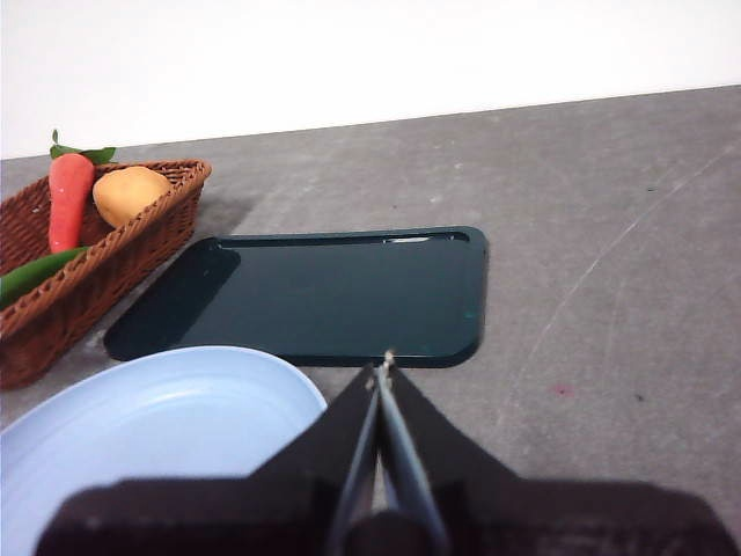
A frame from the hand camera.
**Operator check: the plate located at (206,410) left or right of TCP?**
Easy: left.

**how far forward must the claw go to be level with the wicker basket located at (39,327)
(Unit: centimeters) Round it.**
Something like 20 cm.

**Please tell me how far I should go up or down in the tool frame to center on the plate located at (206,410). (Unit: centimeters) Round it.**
Move the gripper 12 cm down.

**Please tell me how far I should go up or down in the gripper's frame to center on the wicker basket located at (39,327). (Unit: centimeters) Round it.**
You'd move 8 cm down.

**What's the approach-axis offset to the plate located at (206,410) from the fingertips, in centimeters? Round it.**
Something like 16 cm.

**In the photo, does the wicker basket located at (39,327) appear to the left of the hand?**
yes

